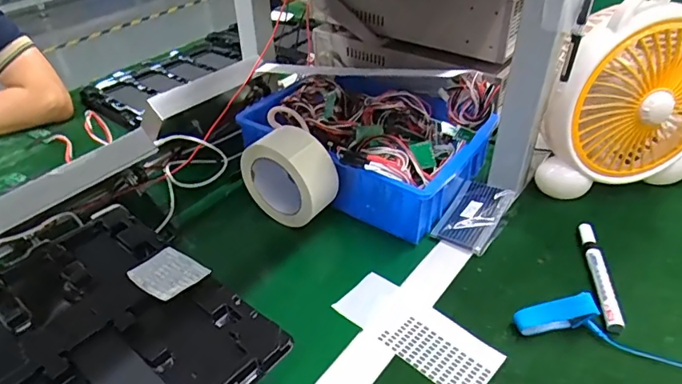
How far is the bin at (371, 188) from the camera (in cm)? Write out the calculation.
Endpoints: (247, 106), (429, 231)
Physical span ≈ 29.4 cm
Span in pixels = √((429 - 247)² + (231 - 106)²) = 221 px
Focal length ≈ 500 px
Depth = focal length × physical span / span in pixels = 500 × 29.4 / 221 = 66.5 cm
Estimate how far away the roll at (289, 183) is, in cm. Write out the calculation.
Endpoints: (261, 138), (318, 214)
Physical span ≈ 11.3 cm
Span in pixels = √((318 - 261)² + (214 - 138)²) = 95 px
Depth = focal length × physical span / span in pixels = 500 × 11.3 / 95 = 59.5 cm
